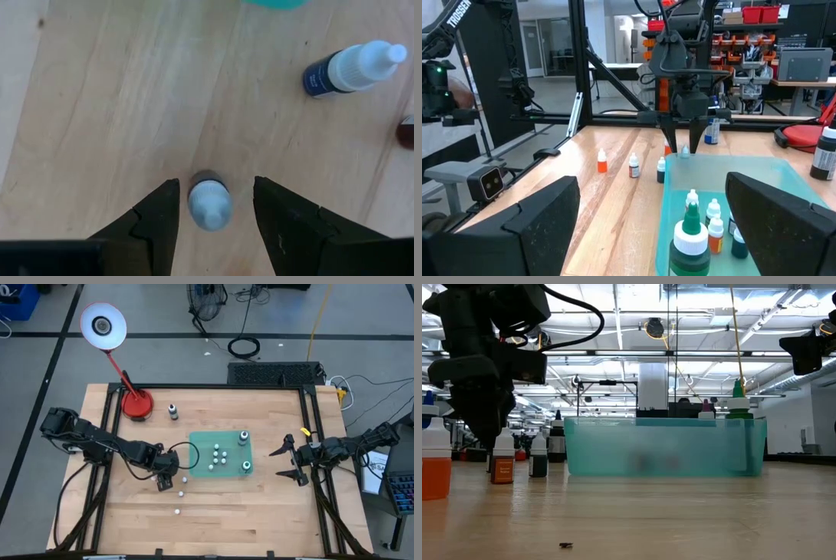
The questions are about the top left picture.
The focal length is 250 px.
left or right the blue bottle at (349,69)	right
